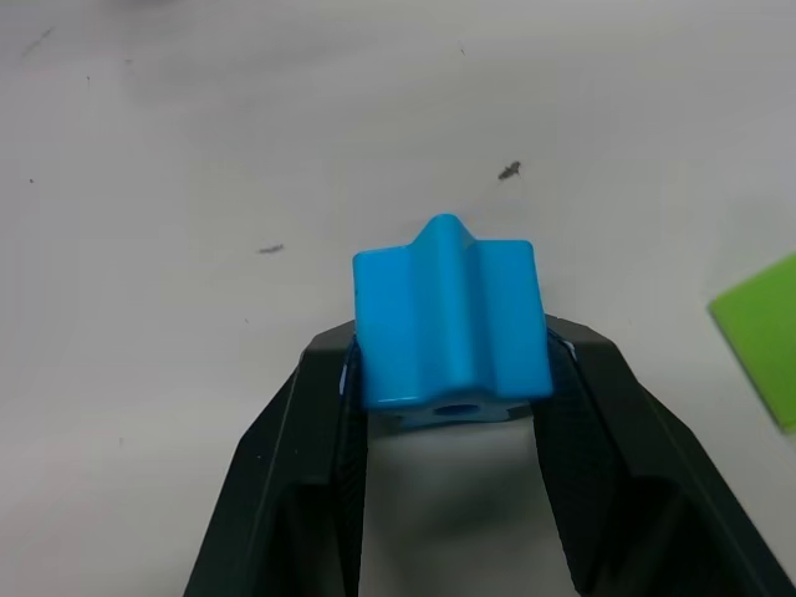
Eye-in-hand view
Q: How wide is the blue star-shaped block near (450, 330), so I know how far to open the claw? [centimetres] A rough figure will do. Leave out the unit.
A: 3
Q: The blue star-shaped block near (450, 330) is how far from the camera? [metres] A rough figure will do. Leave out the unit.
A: 0.07
